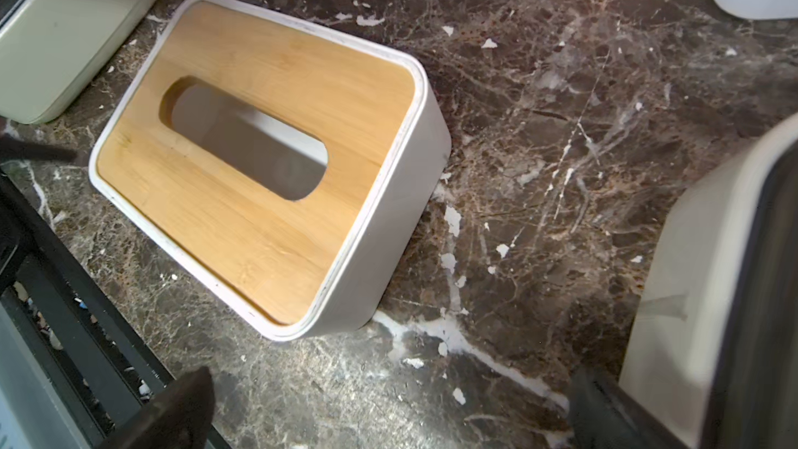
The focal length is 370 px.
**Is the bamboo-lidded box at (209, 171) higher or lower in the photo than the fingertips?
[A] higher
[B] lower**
[A]

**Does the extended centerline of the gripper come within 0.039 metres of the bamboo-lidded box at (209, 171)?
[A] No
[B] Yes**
[A]

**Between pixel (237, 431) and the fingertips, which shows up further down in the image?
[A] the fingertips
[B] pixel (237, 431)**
[B]

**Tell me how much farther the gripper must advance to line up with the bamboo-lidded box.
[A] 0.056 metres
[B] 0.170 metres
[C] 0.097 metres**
[C]

